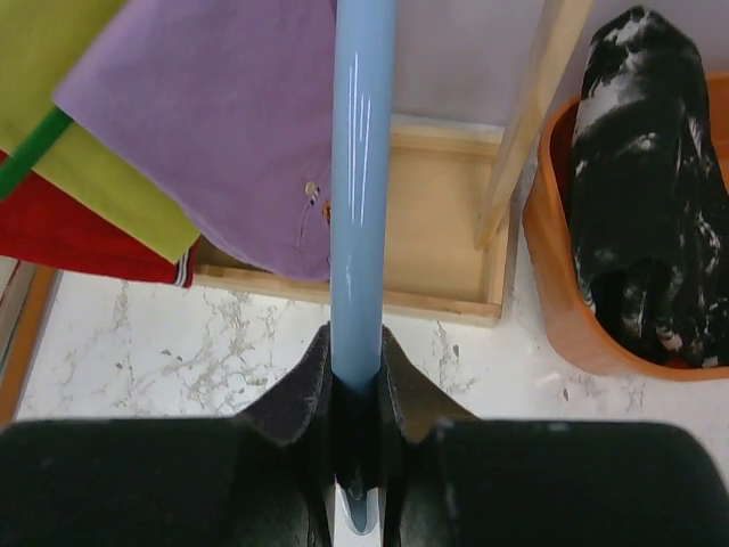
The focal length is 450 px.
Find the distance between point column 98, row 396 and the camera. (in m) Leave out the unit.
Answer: 0.548
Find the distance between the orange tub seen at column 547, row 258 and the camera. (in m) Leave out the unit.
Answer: 0.441
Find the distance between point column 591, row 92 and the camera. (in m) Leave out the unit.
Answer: 0.379
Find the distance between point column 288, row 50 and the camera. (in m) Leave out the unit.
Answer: 0.325
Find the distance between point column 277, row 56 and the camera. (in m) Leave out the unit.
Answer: 0.320
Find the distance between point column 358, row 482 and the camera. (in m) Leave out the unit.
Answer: 0.108
